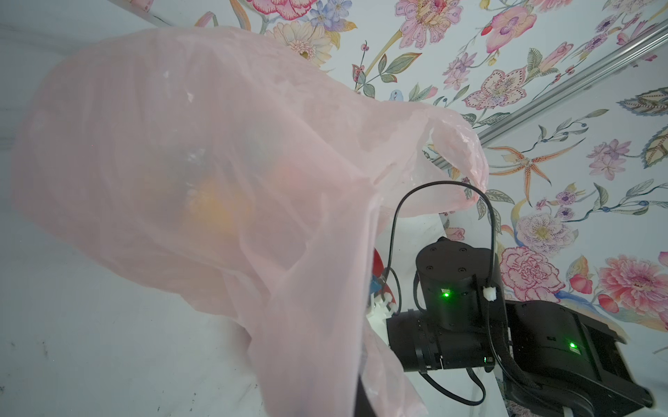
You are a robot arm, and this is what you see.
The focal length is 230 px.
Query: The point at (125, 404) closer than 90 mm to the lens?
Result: No.
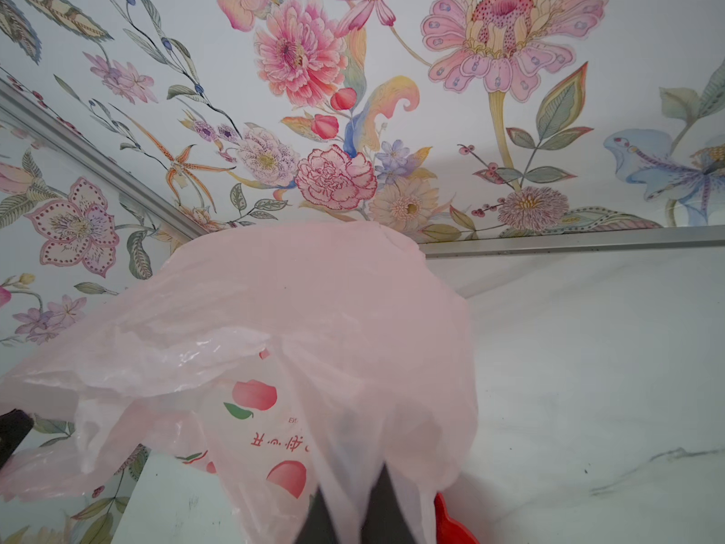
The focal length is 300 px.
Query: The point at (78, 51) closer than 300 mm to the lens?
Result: No.
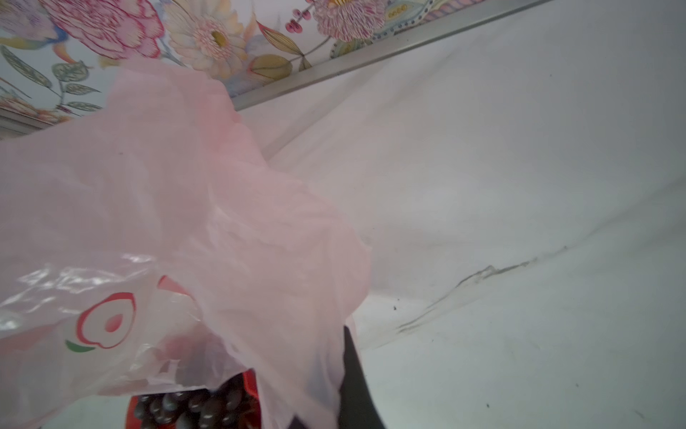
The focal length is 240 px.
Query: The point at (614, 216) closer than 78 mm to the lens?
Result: No.
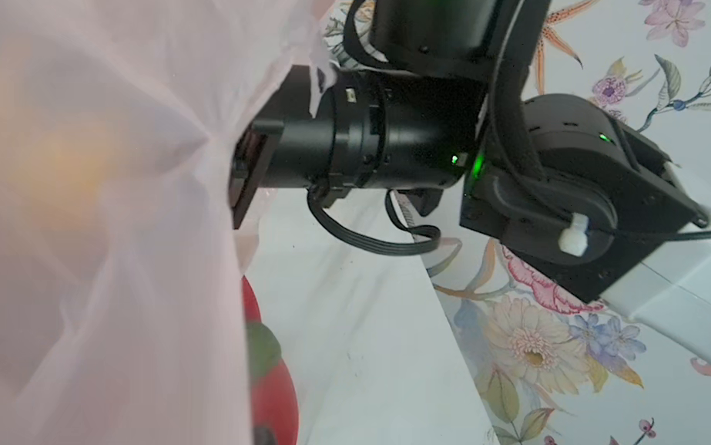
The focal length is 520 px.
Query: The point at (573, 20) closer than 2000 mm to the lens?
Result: Yes.
